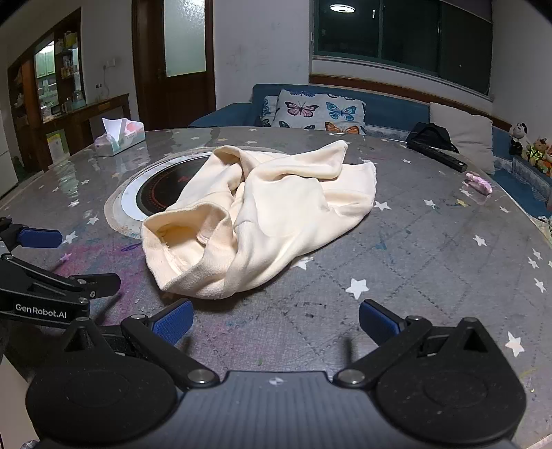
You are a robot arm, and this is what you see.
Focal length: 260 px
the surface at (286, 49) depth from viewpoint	1.580 m
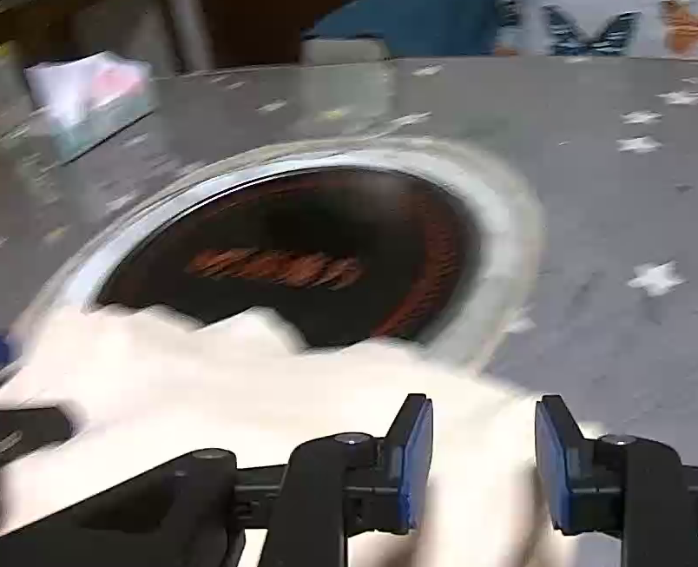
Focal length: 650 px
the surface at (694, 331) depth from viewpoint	0.238 m
